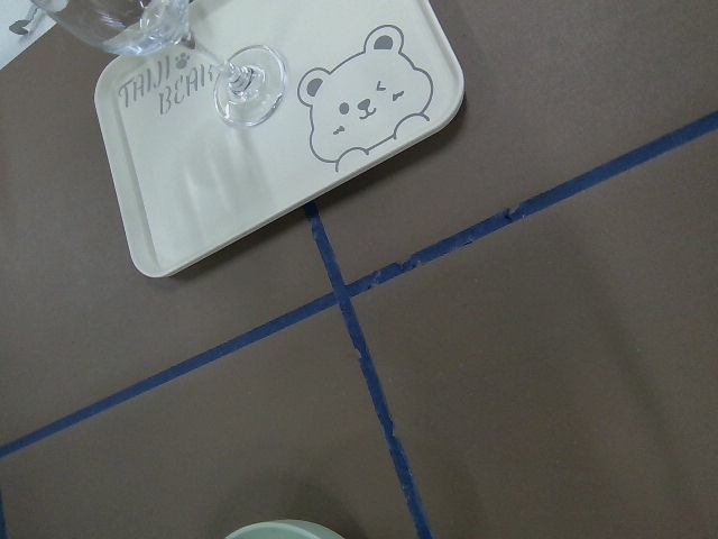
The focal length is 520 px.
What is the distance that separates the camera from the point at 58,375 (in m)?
0.48

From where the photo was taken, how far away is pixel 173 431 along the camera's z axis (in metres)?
0.42

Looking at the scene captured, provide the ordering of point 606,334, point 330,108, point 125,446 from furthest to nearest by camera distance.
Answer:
point 125,446
point 330,108
point 606,334

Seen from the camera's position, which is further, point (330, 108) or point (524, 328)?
point (330, 108)

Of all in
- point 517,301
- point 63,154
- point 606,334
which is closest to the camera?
point 606,334

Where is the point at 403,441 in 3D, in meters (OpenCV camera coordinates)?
(0.029, 0.117, 0.349)

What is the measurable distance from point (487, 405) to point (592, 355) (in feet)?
0.23

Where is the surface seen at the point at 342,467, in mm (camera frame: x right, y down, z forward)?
(-12, 140, 363)

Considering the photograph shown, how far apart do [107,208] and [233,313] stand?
0.586ft

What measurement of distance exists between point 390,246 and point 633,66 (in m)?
0.19

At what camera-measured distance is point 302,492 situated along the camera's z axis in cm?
37.2

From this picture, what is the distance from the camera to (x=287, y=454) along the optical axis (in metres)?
0.38

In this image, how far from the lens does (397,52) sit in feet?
1.27

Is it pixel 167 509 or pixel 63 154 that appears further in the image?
pixel 63 154

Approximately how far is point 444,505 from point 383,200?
0.21 meters

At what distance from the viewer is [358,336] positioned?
37.1 cm

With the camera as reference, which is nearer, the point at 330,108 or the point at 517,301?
the point at 517,301

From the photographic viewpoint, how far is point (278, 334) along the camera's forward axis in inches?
15.62

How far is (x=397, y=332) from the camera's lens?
0.36 meters

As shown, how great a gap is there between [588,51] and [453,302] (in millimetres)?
185

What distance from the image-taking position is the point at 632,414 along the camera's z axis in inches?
11.78

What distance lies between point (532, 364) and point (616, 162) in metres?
0.14

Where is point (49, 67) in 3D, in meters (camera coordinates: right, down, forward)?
(-0.328, -0.211, 0.546)
